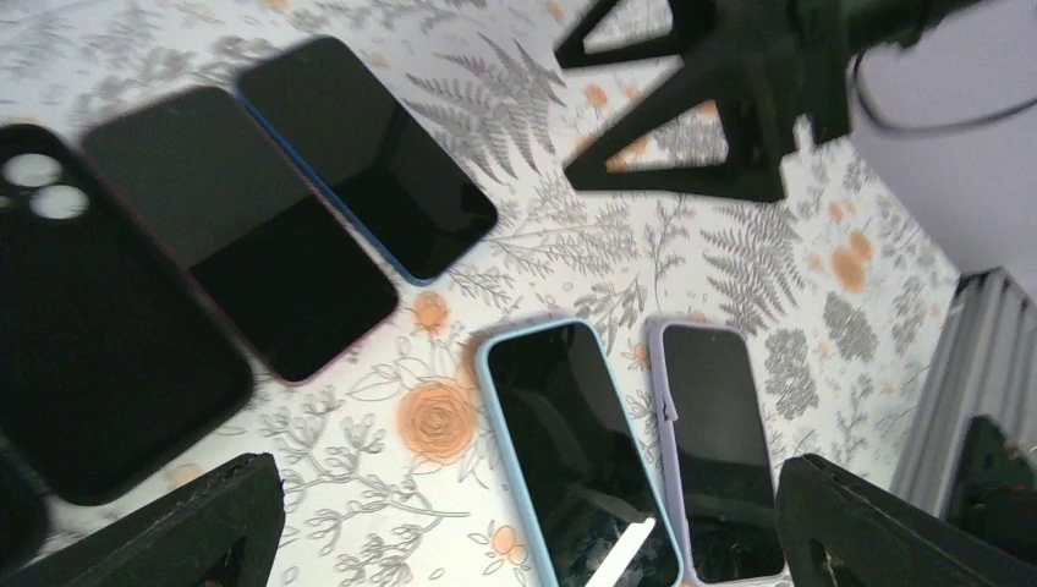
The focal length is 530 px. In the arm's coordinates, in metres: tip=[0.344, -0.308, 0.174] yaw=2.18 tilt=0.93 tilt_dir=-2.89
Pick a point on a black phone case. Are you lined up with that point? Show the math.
Black phone case: at (127, 373)
Going straight down, the gripper lands at: (373, 508)
Offset right in the picture ~ -0.103 m
Offset up in the picture ~ 0.049 m
Picture right, in the arm's axes = (cos(yaw), sin(yaw)) = (cos(2.18), sin(2.18)) = (-0.572, 0.820)
Picture up, in the arm's axes = (-sin(yaw), cos(yaw)) = (-0.820, -0.572)
Move = offset right * picture right + offset up * picture up = -0.103 * (-0.572, 0.820) + 0.049 * (-0.820, -0.572) = (0.019, -0.112) m
Goal = tip + move = (0.344, -0.308) + (0.019, -0.112) = (0.363, -0.420) m
Distance to move = sqrt(0.019**2 + (-0.112)**2) = 0.114 m
Lined up (within 0.02 m)? 0.114 >= 0.02, so no
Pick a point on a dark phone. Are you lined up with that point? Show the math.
Dark phone: at (239, 219)
Going straight down, the gripper lands at: (373, 508)
Offset right in the picture ~ -0.076 m
Offset up in the picture ~ 0.124 m
Picture right, in the arm's axes = (cos(yaw), sin(yaw)) = (cos(2.18), sin(2.18)) = (-0.572, 0.820)
Picture up, in the arm's axes = (-sin(yaw), cos(yaw)) = (-0.820, -0.572)
Move = offset right * picture right + offset up * picture up = -0.076 * (-0.572, 0.820) + 0.124 * (-0.820, -0.572) = (-0.058, -0.133) m
Goal = tip + move = (0.344, -0.308) + (-0.058, -0.133) = (0.286, -0.441) m
Distance to move = sqrt((-0.058)**2 + (-0.133)**2) = 0.145 m
Lined up (within 0.02 m)? 0.145 >= 0.02, so no
